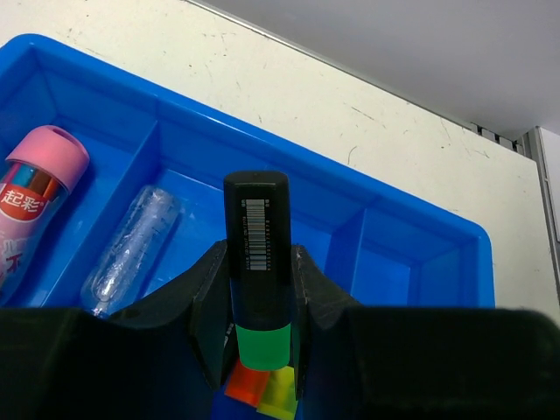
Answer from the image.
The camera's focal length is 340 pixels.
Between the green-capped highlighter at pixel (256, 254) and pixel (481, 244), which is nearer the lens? The green-capped highlighter at pixel (256, 254).
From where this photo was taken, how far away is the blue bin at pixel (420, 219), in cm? 25.6 cm.
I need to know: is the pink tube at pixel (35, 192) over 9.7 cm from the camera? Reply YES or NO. YES.
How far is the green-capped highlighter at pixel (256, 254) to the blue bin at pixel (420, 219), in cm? 16.9 cm.
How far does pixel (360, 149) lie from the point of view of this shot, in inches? 14.5 in.
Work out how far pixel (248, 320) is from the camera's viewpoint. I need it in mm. 147 mm.
